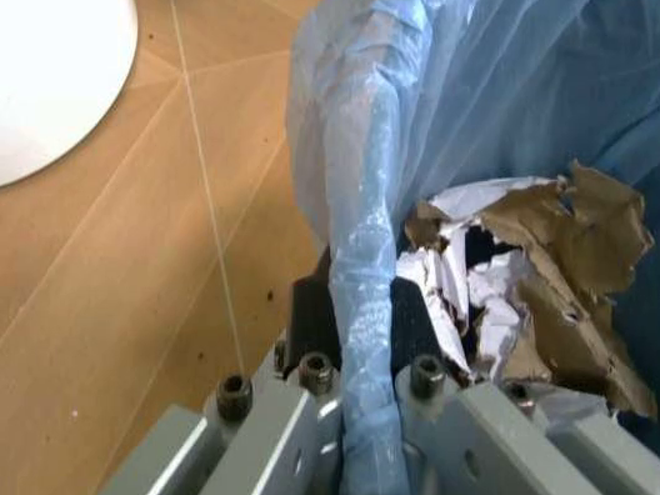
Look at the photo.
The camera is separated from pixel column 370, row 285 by 4 inches.
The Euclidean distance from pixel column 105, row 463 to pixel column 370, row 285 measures 14 inches.
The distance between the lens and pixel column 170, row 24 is 21 inches.
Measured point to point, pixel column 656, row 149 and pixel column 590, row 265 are 2 inches apart.
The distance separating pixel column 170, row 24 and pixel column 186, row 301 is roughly 12 inches.
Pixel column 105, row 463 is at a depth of 14 inches.
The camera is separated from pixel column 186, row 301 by 16 inches.
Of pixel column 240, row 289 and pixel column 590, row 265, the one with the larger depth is pixel column 240, row 289.
